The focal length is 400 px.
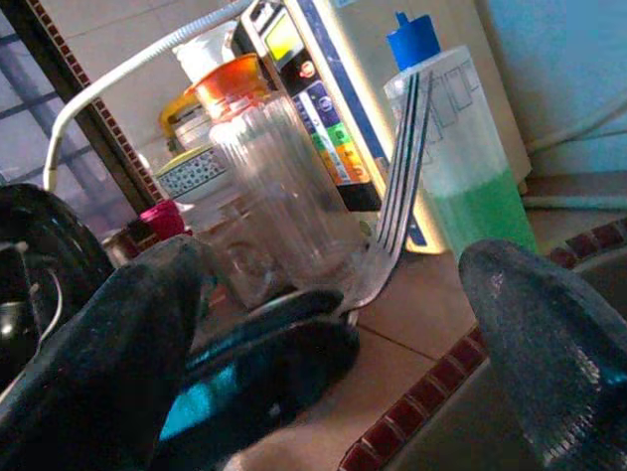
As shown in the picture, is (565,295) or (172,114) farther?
(172,114)

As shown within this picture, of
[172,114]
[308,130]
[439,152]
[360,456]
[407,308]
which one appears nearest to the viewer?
[360,456]

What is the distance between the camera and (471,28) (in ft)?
1.21

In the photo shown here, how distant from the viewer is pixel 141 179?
93.3cm

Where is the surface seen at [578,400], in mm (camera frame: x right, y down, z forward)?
(41, 25, 61)

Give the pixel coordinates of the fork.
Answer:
[395,197]

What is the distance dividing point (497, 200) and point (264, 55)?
0.27 m

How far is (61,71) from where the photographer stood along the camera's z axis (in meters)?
0.89

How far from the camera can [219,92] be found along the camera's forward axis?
0.39 metres

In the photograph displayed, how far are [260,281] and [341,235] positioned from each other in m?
0.11

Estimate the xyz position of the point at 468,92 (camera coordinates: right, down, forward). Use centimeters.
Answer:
(10.4, -9.5, 26.3)

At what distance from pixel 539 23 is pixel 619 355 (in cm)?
40.3

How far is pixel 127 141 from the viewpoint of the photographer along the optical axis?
907mm

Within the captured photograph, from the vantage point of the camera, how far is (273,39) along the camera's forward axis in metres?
0.37

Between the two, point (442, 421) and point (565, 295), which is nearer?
point (565, 295)

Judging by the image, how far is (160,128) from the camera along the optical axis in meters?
0.93

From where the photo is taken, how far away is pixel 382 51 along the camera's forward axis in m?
0.30

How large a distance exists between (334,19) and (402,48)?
0.197 feet
